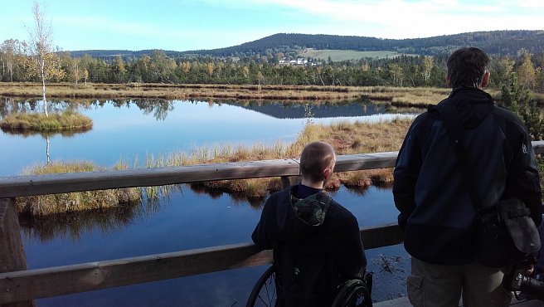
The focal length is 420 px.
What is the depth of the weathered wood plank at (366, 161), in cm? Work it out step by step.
Edge pixels: (336, 163), (396, 159)
Actual size ≈ 35.5 cm
Size in pixels = √((396 − 336)² + (163 − 159)²) = 60 px
Depth = focal length × actual size / size in pixels = 420 × 35.5 / 60 = 248.5 cm
